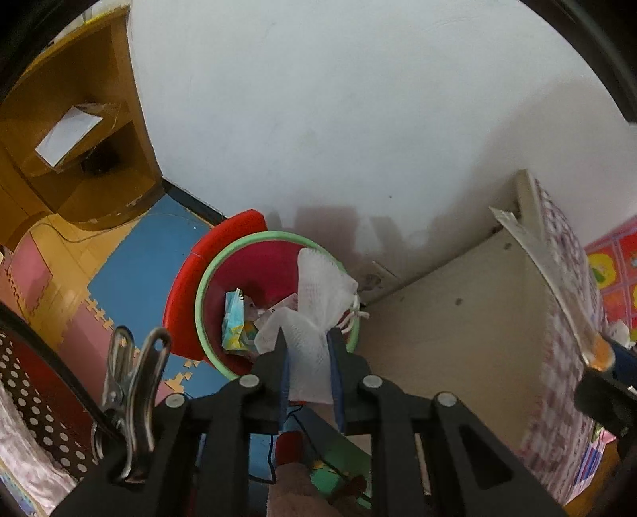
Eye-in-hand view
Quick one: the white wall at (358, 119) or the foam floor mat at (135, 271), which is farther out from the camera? foam floor mat
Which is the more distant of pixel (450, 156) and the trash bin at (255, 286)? trash bin at (255, 286)
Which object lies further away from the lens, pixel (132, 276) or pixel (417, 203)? pixel (132, 276)
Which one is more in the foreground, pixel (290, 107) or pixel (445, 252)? pixel (290, 107)
